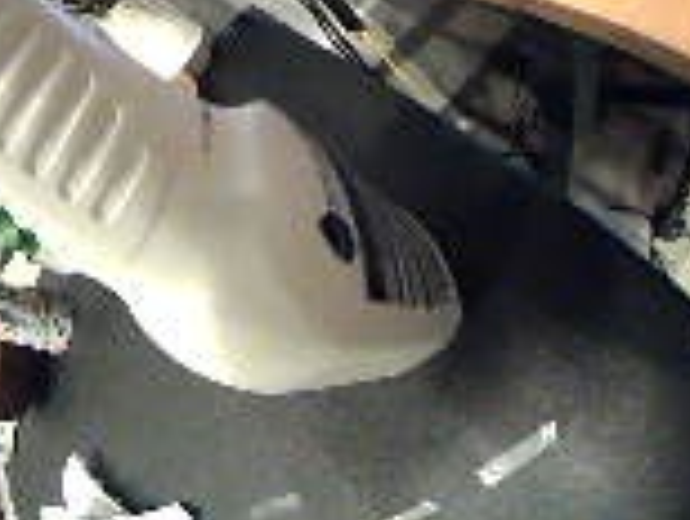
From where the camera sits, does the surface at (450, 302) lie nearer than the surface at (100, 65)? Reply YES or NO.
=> NO.
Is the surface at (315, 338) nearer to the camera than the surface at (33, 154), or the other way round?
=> The surface at (33, 154).
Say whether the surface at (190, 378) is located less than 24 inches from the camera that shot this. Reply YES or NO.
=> YES.
